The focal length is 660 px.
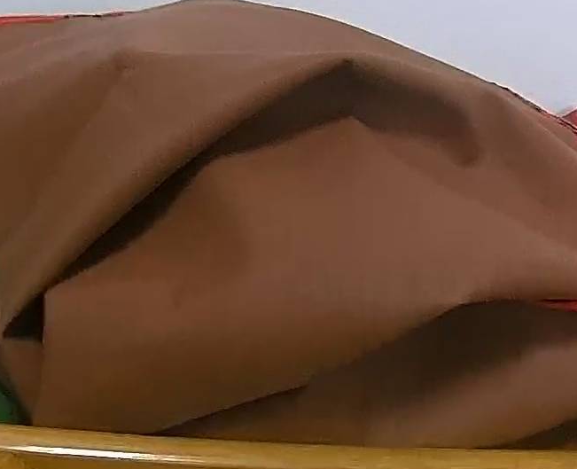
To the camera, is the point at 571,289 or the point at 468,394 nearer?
the point at 571,289

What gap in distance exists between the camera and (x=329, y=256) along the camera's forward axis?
0.630 ft

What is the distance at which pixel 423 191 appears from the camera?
0.220 meters

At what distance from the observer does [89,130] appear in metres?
0.219

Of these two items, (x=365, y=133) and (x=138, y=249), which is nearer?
(x=138, y=249)

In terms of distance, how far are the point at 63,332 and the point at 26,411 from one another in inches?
1.28

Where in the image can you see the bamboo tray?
[253,457]

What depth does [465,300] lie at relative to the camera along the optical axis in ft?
0.597

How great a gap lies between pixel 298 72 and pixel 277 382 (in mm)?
102

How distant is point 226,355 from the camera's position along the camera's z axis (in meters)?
0.190

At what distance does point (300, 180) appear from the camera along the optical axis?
0.707ft

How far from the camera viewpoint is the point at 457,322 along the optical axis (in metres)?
0.225

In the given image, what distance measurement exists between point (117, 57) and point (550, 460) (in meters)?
0.228

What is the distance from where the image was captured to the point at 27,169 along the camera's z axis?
24.8 cm

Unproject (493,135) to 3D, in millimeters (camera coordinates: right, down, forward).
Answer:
(85, -43, 267)

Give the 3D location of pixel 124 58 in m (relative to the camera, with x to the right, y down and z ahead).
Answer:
(-0.059, -0.066, 0.234)

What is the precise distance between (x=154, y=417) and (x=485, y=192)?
151 mm
